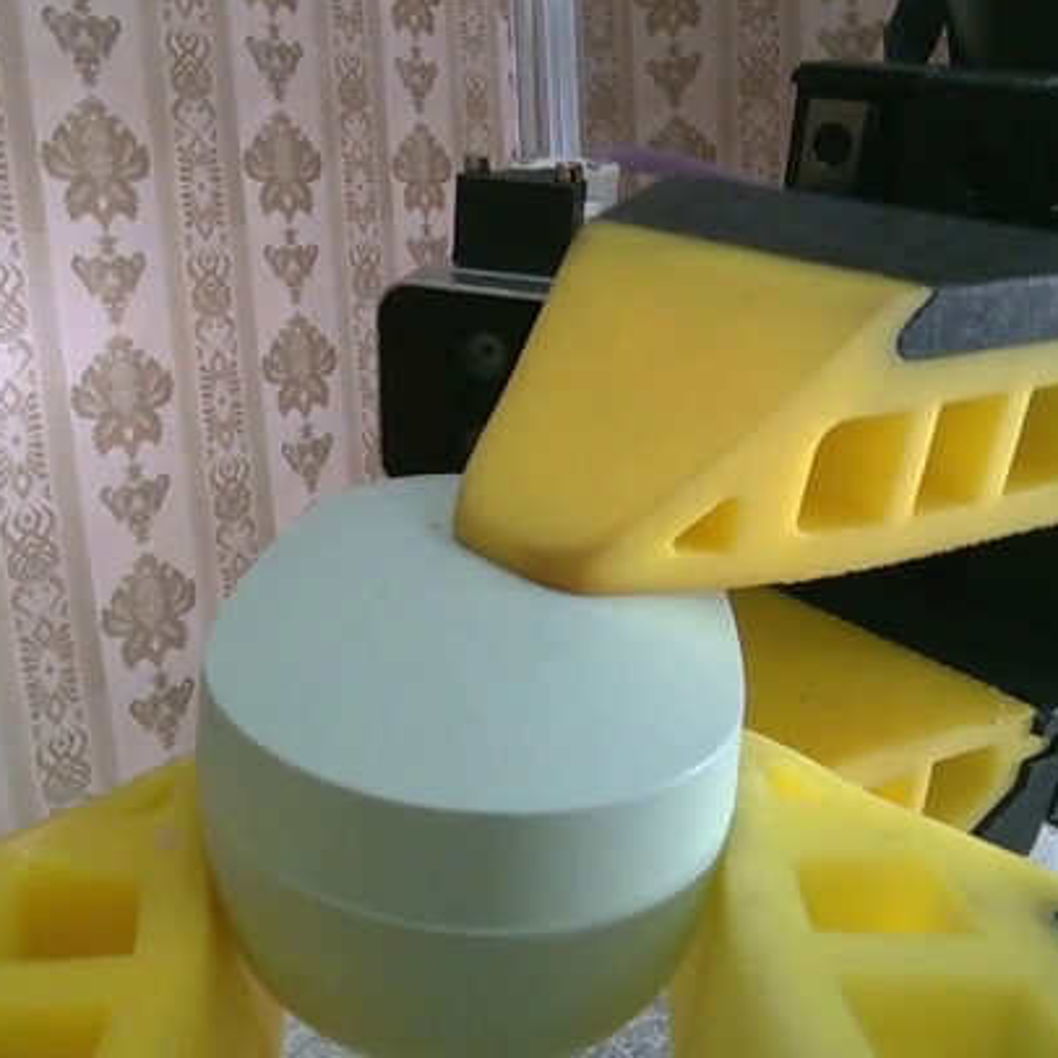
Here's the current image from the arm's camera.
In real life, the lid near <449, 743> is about 4 centimetres long.
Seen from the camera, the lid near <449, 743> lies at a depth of 6 centimetres.
